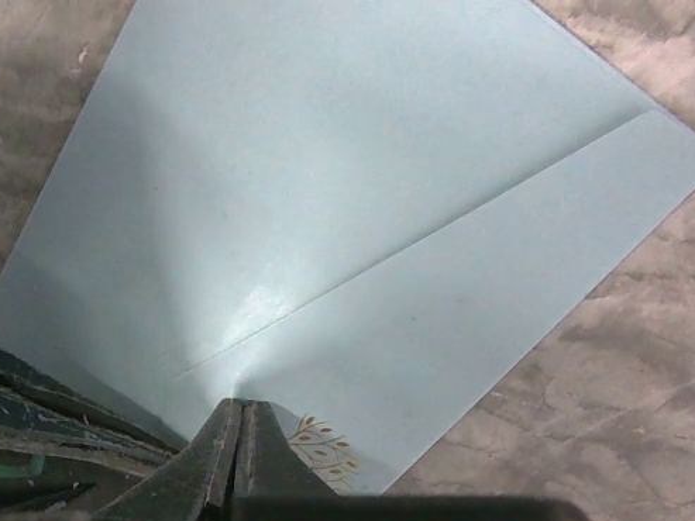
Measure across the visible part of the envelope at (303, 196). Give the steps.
True span ≈ 11.2 cm
Endpoints: (96, 84), (550, 330)
Apparent span = √((550 - 96)² + (330 - 84)²) = 516 px
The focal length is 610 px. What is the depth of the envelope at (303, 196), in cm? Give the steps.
Depth = focal length · true span / apparent span = 610 · 11.2 / 516 = 13.2 cm
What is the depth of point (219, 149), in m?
0.132
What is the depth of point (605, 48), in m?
0.112
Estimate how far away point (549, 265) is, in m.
0.127
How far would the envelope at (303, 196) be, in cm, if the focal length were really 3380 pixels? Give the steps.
Depth = focal length · true span / apparent span = 3380 · 11.2 / 516 = 73.4 cm
